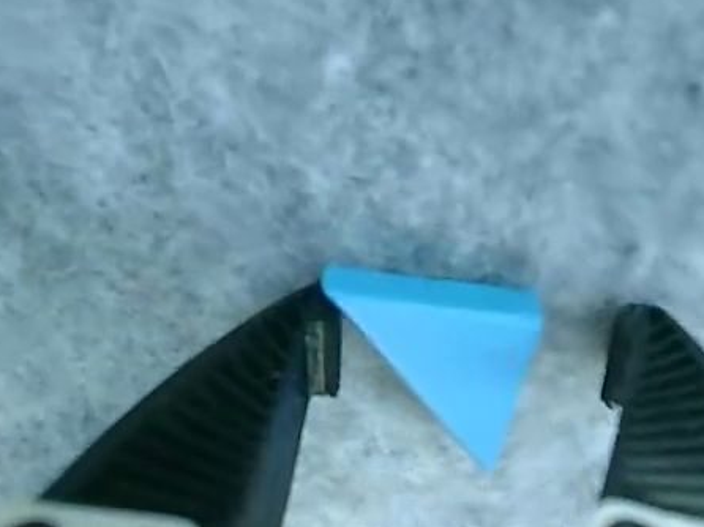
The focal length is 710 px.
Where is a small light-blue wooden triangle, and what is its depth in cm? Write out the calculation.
Position in the image: (452, 343)
Opposite edges: (401, 377), (502, 286)
Size in pixels = √((502 - 401)² + (377 - 286)²) = 136 px
Actual size ≈ 2.2 cm
Distance = focal length · actual size / size in pixels = 710 · 2.2 / 136 = 11.5 cm
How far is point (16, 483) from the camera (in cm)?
14.3
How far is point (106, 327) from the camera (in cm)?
12.3
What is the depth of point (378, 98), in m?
0.099
